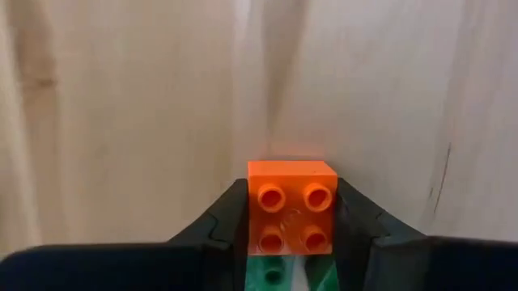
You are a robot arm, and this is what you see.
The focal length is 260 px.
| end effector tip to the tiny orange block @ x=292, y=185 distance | 15 millimetres |
